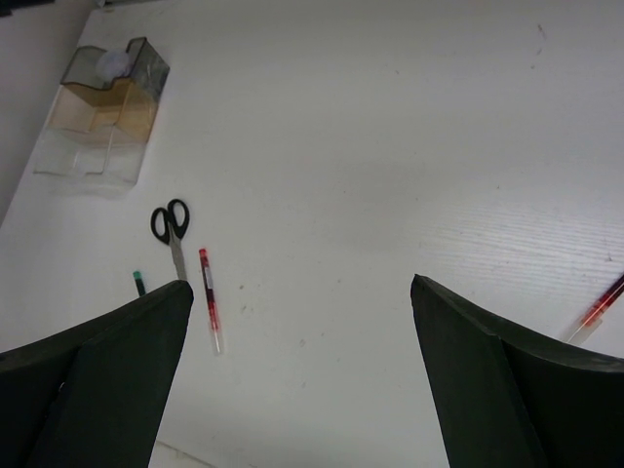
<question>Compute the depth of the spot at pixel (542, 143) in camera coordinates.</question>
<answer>0.42 metres</answer>
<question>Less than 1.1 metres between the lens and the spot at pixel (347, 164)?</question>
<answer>Yes</answer>
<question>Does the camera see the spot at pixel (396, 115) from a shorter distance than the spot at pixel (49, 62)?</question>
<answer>Yes</answer>
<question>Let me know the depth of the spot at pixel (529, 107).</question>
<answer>0.43 metres</answer>
